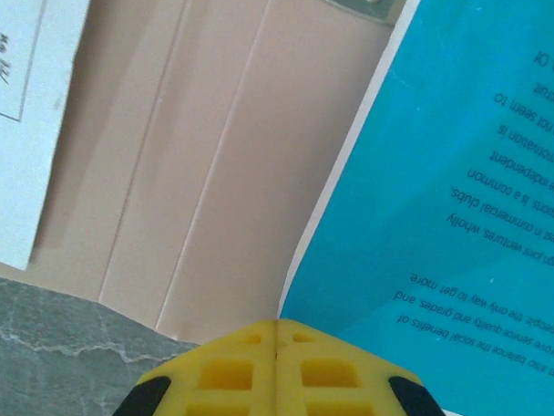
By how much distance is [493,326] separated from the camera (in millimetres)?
107

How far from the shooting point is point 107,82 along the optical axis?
3.82 inches

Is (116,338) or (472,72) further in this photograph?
(116,338)

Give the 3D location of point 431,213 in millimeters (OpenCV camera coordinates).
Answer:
(42, 2, 96)

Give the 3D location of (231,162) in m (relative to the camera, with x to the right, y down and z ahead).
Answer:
(-0.013, -0.013, 0.102)

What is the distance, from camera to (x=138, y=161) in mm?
102

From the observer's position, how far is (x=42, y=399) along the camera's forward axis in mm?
118

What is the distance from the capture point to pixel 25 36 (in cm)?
9.4

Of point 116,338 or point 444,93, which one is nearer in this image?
point 444,93

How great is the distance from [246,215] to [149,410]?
0.059 meters

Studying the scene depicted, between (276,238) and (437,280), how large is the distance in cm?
4.8

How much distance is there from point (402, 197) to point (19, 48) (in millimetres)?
110

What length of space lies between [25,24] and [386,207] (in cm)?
10.7

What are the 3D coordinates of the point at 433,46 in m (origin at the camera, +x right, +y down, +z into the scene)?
(0.039, -0.040, 0.087)

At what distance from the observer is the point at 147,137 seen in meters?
0.100

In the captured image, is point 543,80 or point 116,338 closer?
point 543,80

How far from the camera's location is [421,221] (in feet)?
0.317

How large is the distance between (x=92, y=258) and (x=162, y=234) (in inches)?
0.91

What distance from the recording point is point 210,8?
0.093m

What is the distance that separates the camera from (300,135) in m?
0.100
